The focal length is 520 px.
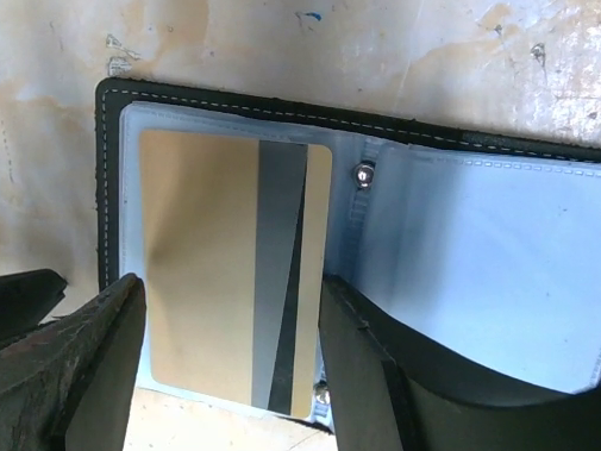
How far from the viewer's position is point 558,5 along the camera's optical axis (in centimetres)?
11.9

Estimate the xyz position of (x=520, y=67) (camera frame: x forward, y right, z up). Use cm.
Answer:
(12.5, 5.1, 3.7)

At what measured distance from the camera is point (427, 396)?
2.67 inches

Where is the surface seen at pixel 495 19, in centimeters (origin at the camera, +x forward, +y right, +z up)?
(12.2, 4.5, 4.8)

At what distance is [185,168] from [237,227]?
22mm

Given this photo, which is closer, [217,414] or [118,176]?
[118,176]

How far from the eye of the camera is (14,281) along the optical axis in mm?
160

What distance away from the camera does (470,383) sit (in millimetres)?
74

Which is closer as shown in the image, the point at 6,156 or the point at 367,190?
the point at 367,190

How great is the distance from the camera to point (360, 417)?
103 millimetres

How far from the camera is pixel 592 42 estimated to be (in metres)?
0.12

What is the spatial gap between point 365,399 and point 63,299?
5.10 inches

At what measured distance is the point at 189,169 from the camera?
0.458 feet

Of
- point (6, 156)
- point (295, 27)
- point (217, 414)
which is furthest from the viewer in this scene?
point (217, 414)

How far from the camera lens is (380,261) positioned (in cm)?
14.5

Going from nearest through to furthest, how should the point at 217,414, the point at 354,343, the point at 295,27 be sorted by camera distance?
the point at 354,343 → the point at 295,27 → the point at 217,414

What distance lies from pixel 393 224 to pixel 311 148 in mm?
31

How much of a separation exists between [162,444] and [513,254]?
0.479 feet

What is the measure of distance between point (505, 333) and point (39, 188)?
150 millimetres

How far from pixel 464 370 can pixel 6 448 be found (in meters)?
0.06

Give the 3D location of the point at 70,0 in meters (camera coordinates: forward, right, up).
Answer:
(0.140, -0.066, 0.065)

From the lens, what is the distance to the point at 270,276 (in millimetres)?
146
